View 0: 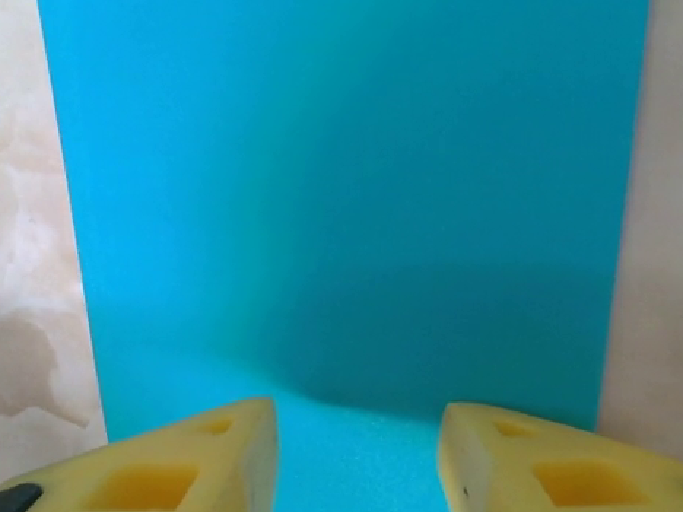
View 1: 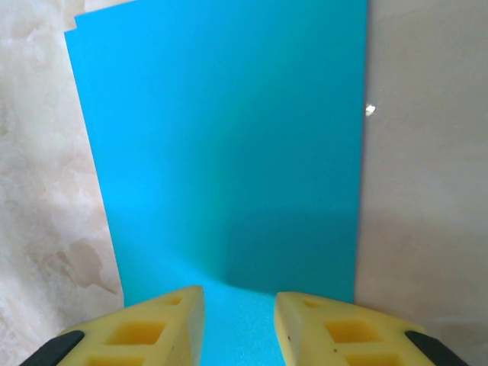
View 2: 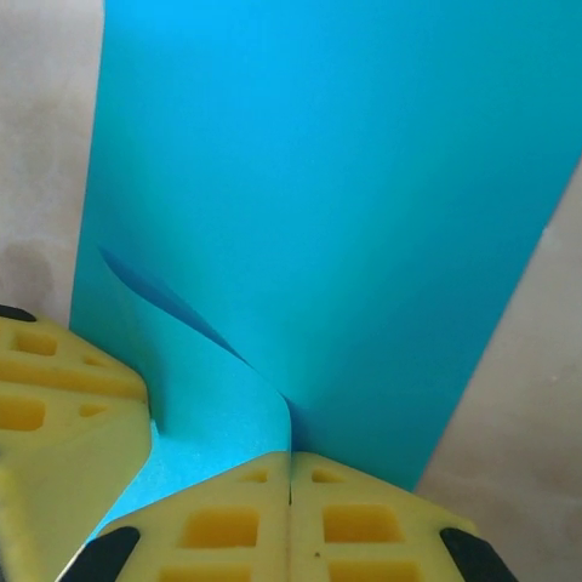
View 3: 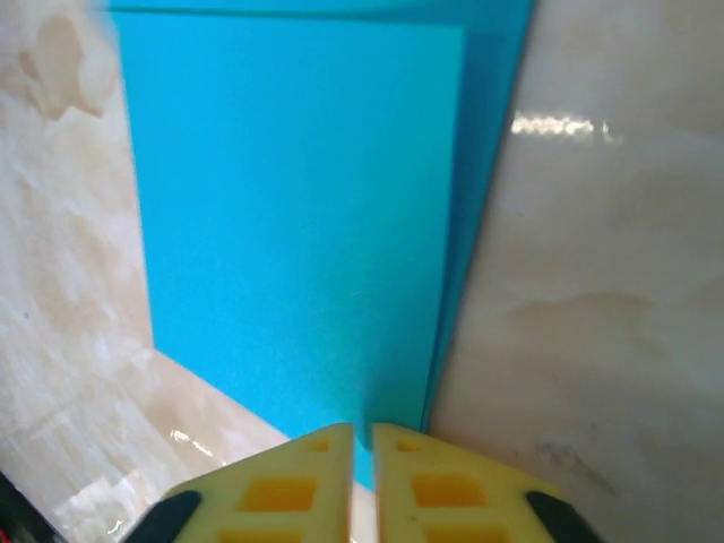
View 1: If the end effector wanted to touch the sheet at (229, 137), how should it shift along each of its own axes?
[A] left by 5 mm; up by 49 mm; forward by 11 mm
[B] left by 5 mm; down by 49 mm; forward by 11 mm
[A] left by 5 mm; up by 49 mm; forward by 11 mm

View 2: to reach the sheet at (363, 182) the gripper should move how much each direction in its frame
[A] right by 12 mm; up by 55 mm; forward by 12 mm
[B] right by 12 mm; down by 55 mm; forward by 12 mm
[A] right by 12 mm; up by 55 mm; forward by 12 mm

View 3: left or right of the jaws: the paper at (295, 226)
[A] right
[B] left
[B] left

